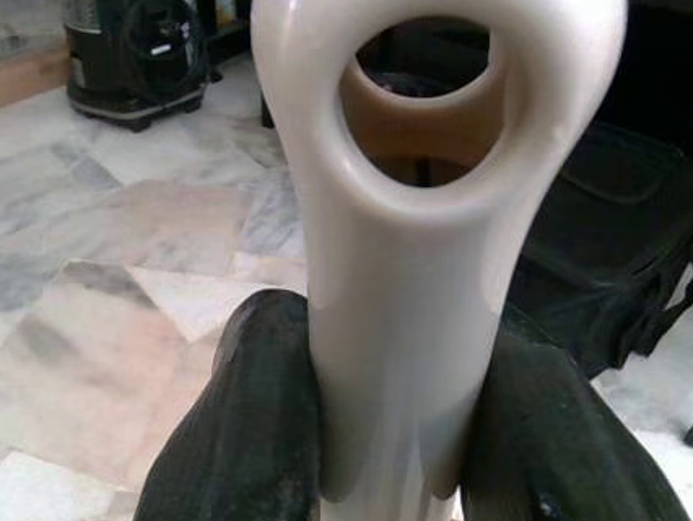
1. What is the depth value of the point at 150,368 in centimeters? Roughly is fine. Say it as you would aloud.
One hundred five centimetres.
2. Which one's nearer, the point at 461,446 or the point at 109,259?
The point at 461,446.
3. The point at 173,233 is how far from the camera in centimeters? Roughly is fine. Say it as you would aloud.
One hundred thirty-two centimetres.
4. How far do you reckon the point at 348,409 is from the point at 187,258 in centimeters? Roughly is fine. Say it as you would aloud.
One hundred twenty-three centimetres.
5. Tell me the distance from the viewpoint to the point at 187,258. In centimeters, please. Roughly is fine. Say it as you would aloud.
One hundred twenty-seven centimetres.
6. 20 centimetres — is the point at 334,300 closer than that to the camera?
Yes.
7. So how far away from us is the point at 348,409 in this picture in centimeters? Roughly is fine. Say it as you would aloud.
Eight centimetres.
